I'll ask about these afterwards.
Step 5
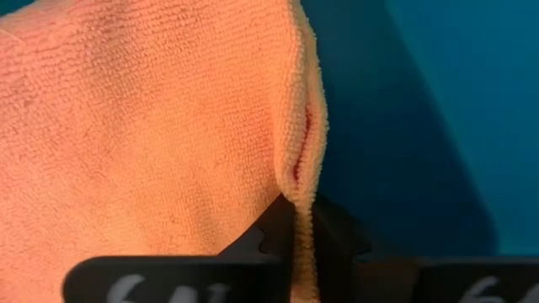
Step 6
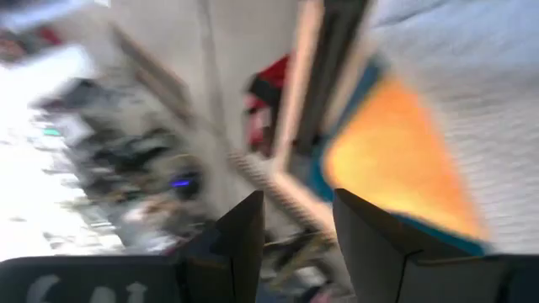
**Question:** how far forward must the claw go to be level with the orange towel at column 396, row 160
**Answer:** 2.9 centimetres

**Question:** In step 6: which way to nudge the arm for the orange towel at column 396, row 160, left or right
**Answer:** right

